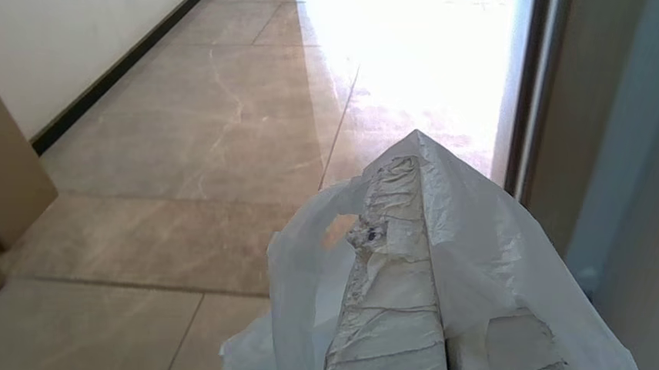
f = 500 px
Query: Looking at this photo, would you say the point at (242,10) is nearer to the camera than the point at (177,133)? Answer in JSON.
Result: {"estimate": false}
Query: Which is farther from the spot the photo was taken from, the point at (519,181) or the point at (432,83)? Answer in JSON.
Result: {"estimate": "point at (432,83)"}
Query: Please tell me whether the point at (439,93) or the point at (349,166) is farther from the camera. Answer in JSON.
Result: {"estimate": "point at (439,93)"}
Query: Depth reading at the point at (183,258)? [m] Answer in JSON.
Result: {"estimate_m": 1.03}
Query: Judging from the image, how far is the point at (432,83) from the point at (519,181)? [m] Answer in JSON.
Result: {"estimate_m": 0.86}
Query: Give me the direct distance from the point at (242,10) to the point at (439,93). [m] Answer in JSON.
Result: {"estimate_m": 1.01}
